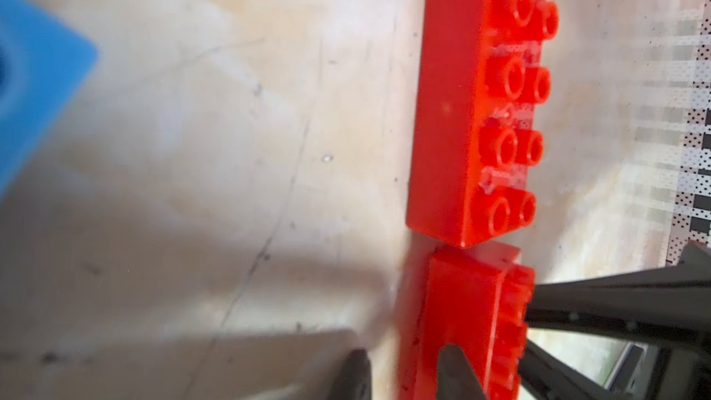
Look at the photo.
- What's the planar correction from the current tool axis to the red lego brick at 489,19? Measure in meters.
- right by 0.021 m, up by 0.075 m
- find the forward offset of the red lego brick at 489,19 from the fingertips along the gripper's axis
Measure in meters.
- approximately 0.028 m
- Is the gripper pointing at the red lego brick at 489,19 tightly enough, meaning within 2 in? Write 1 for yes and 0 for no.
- 0
